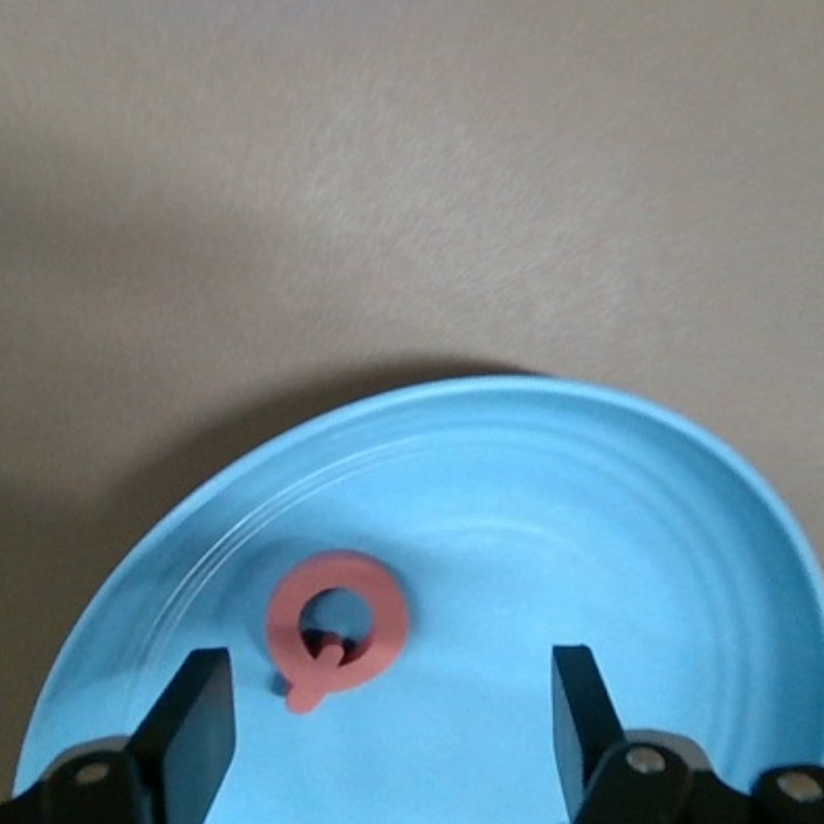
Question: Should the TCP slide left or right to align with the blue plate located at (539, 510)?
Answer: right

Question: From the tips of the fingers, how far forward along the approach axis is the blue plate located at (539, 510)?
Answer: approx. 1.4 in

